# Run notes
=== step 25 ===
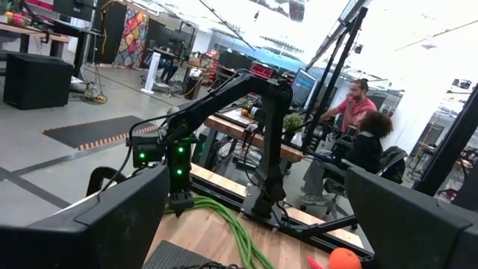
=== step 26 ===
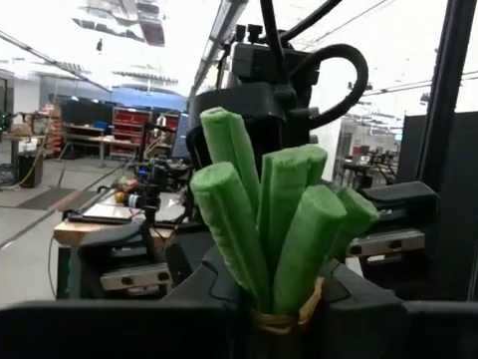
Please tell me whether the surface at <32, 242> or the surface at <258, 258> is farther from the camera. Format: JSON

{"value": "surface at <32, 242>"}

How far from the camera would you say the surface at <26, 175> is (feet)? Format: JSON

{"value_ft": 15.6}

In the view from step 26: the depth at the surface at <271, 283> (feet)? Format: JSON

{"value_ft": 0.2}

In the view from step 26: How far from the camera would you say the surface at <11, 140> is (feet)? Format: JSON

{"value_ft": 15.4}

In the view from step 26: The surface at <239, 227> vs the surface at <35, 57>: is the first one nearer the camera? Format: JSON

{"value": true}

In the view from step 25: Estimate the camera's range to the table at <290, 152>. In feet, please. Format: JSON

{"value_ft": 5.3}

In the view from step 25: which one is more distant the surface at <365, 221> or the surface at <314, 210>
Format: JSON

{"value": "surface at <314, 210>"}

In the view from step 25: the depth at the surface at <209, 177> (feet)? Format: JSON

{"value_ft": 2.8}

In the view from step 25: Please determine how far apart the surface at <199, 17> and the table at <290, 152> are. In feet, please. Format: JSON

{"value_ft": 15.7}

